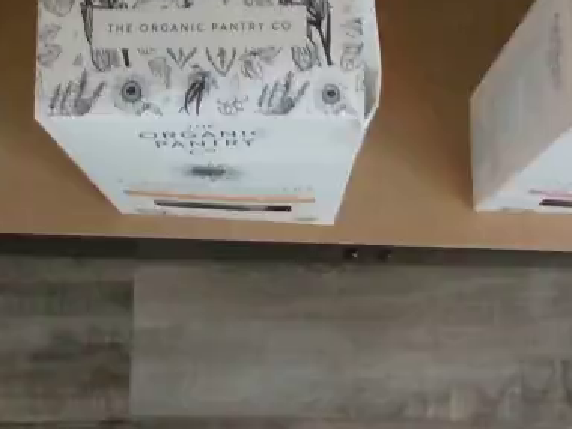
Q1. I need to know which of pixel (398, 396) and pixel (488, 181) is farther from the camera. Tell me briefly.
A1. I'd go with pixel (398, 396).

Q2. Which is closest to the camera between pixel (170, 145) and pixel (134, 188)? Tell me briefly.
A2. Going with pixel (170, 145).

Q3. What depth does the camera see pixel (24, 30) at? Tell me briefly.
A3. Its depth is about 0.520 meters.

